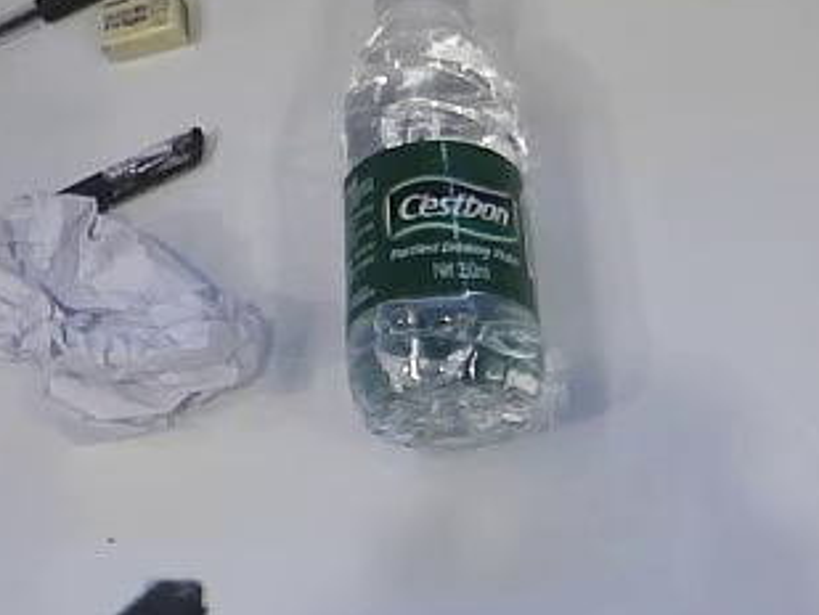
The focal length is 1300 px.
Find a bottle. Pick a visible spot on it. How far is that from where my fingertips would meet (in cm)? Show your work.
Where the fingertips would meet: at (555, 612), depth ≈ 12.1 cm
Bottle: at (446, 343), depth ≈ 37.7 cm
Ahead = object depth - fingertip depth = 37.7 - 12.1 = 25.6 cm
Right of the fingertips ≈ -3.4 cm
Down from the fingertips ≈ -2.4 cm
Distance = √(ahead² + right² + down²) = √(25.6² + (-3.4)² + (-2.4)²) = 25.9 cm
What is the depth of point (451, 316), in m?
0.38
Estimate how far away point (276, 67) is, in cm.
49.6
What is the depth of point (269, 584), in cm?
41.4
